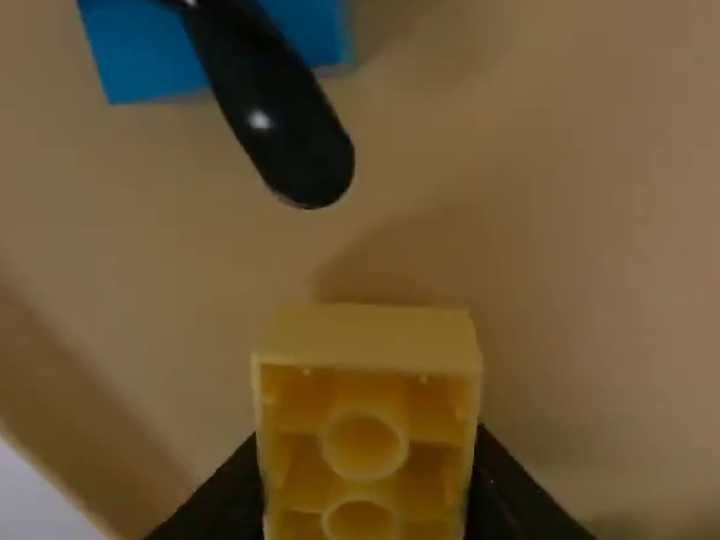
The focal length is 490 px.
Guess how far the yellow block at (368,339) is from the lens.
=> That's 3.0 inches.
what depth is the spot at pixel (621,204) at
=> It's 3.2 inches away.
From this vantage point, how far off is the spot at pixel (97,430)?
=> 4.2 inches, roughly.
